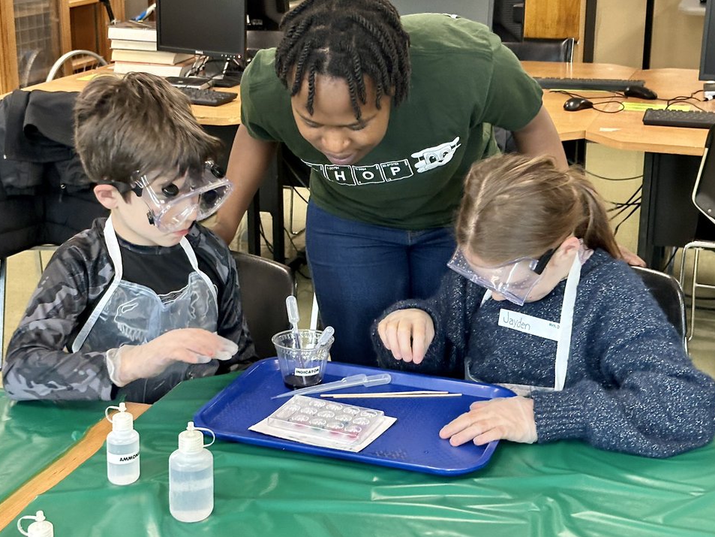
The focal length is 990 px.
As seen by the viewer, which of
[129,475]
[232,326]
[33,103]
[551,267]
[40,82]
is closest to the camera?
[129,475]

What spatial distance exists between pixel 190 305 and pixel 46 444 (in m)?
0.40

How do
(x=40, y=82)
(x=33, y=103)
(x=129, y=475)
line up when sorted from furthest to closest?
(x=40, y=82) → (x=33, y=103) → (x=129, y=475)

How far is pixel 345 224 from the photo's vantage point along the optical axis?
6.15 feet

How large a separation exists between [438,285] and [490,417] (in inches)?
24.2

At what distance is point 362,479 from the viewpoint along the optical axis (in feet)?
4.00

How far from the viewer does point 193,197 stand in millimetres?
1543

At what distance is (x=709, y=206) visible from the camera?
9.30 feet

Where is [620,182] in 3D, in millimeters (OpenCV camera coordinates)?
(1332, -438, 5004)

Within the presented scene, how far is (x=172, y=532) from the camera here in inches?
44.1

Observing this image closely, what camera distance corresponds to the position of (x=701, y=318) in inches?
136

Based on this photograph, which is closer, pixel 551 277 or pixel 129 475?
pixel 129 475

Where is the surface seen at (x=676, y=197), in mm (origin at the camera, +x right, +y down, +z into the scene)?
(1013, -224, 3132)

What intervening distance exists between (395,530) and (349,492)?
92mm

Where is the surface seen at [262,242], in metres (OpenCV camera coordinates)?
(-0.40, -0.11, 4.23)

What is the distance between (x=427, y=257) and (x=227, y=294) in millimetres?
388

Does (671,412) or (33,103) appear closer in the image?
(671,412)

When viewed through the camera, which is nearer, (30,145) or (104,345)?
(104,345)

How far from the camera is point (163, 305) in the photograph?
164 cm

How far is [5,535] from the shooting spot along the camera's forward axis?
1105 mm

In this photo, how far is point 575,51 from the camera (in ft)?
19.9

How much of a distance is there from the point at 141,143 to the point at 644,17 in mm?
5143

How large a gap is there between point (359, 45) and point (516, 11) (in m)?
2.63
